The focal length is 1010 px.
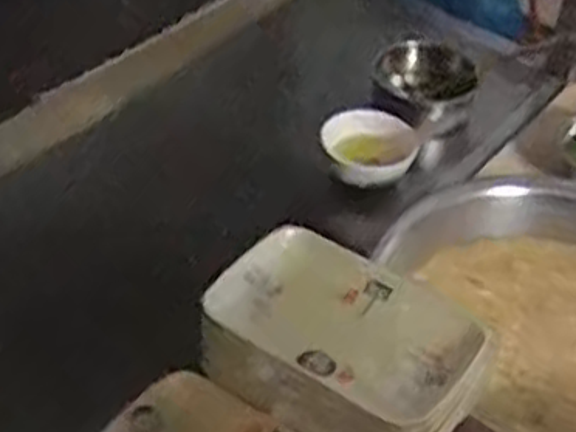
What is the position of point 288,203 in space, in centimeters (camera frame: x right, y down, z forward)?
(0.1, -1.4, 113.4)

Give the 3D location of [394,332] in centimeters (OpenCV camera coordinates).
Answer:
(7.7, 8.4, 72.6)

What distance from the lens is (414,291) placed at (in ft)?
2.457

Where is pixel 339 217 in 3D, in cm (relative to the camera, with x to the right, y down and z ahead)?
(5.8, 0.2, 113.0)

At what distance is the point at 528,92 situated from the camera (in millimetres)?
1321

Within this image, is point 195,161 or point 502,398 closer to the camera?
point 502,398

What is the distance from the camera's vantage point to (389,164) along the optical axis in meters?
1.137

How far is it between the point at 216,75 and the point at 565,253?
0.411 m

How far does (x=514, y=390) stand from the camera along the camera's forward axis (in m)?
0.905

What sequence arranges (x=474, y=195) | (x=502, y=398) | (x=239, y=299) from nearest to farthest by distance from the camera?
1. (x=239, y=299)
2. (x=502, y=398)
3. (x=474, y=195)

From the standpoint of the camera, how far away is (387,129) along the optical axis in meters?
1.169

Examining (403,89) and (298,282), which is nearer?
(298,282)

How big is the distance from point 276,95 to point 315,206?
0.133m

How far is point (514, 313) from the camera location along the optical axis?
3.121ft

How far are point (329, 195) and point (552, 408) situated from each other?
1.177 ft

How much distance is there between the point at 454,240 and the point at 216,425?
1.370 feet

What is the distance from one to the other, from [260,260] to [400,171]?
16.57 inches

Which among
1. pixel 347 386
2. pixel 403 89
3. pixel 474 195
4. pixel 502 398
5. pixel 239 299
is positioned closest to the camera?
pixel 347 386

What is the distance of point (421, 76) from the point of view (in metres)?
1.278

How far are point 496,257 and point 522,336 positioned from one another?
106 millimetres

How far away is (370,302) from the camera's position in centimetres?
74.4

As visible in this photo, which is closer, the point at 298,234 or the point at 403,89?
the point at 298,234

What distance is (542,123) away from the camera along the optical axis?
134.5 cm
